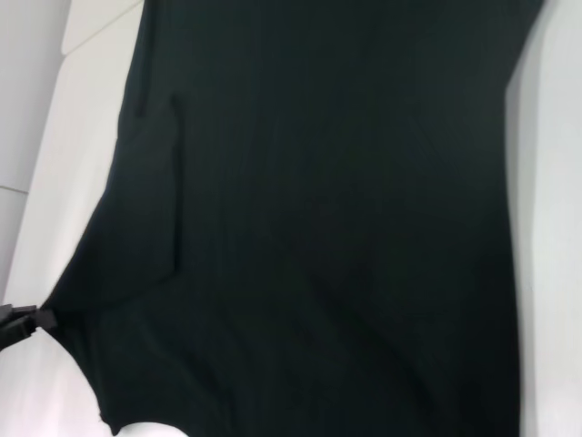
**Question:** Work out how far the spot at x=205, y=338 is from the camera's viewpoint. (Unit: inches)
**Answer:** About 15.8 in from the camera.

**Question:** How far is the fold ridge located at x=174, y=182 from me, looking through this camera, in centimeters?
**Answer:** It's 48.3 cm away.

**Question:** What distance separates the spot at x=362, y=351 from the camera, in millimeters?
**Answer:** That's 298 mm.

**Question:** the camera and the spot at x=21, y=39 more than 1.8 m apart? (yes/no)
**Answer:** no

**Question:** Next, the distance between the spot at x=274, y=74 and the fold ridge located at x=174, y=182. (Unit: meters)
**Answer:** Close to 0.137 m.

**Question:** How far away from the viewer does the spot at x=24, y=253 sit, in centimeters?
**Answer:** About 76.0 cm from the camera.

